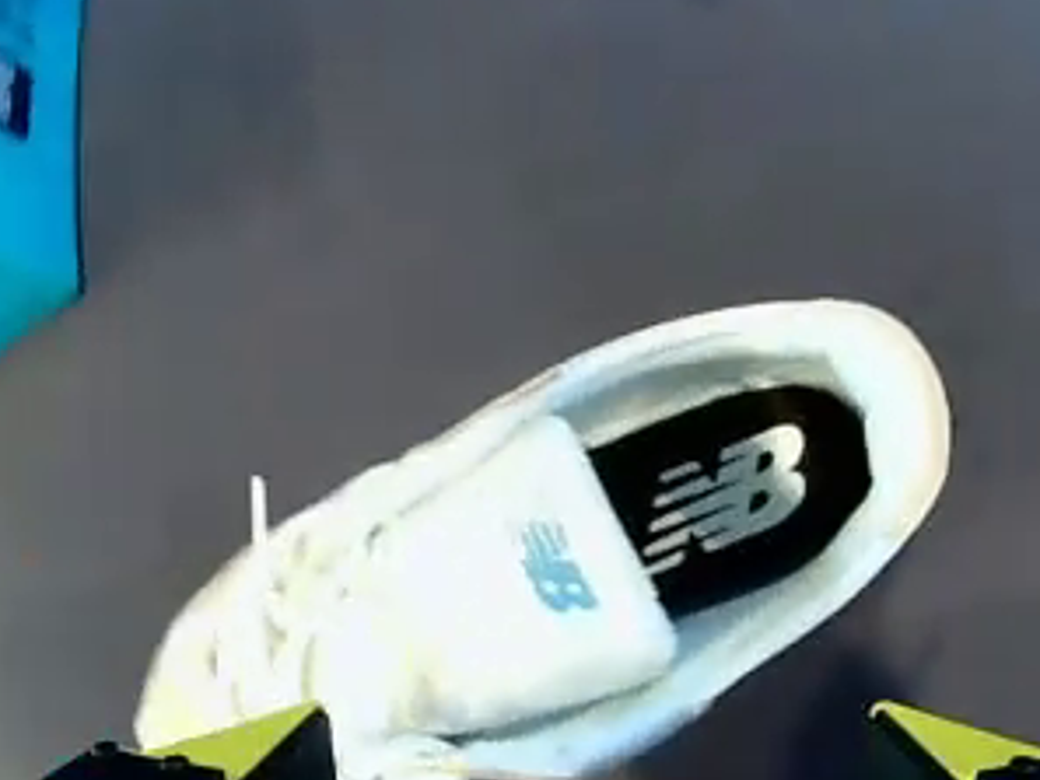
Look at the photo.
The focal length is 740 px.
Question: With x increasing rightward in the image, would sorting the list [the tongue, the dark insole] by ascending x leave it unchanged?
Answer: Yes

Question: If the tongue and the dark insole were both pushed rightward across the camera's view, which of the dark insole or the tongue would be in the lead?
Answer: The dark insole

